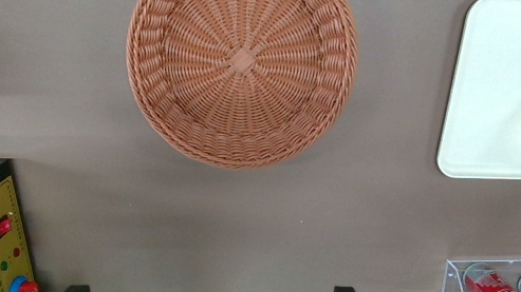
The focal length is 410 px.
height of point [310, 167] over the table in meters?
0.000 m
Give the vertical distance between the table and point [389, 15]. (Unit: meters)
0.000 m
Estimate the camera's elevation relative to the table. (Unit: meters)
0.587 m
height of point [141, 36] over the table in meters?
0.046 m
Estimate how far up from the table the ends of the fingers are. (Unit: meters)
0.452 m
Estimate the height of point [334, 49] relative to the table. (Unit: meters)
0.030 m
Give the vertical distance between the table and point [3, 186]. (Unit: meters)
0.039 m
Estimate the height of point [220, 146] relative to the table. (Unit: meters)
0.029 m
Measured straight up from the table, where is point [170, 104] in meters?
0.018 m
